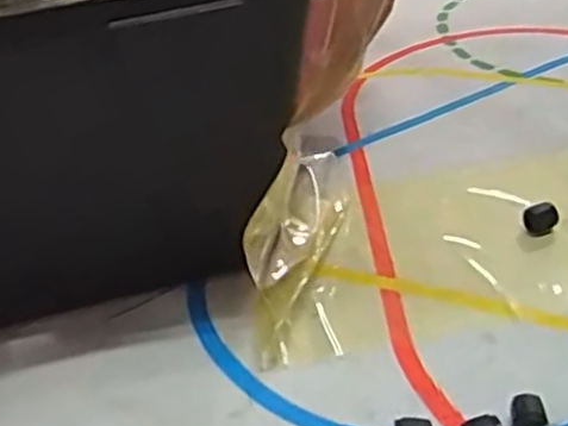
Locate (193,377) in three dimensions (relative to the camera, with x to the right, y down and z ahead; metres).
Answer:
(-0.016, 0.029, 0.143)

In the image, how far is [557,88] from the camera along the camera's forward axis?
22.4 centimetres

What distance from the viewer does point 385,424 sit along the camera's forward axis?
128mm

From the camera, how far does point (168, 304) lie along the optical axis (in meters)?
0.161

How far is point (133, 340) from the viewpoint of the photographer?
0.153 m

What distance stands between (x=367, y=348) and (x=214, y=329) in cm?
2.9

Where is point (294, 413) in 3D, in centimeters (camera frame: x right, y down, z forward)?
(0.2, 3.4, 13.4)

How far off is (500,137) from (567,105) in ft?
0.081

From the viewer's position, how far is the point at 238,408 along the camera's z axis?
0.136 metres

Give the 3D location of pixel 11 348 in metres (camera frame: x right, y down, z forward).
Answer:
(-0.053, 0.026, 0.155)

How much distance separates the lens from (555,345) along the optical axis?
0.140 meters

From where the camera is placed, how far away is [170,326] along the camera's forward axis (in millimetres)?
155

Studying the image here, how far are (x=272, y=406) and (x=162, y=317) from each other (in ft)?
0.112

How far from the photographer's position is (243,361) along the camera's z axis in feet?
0.473

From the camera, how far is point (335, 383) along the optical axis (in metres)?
0.138

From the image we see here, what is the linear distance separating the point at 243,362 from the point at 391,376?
2.6cm
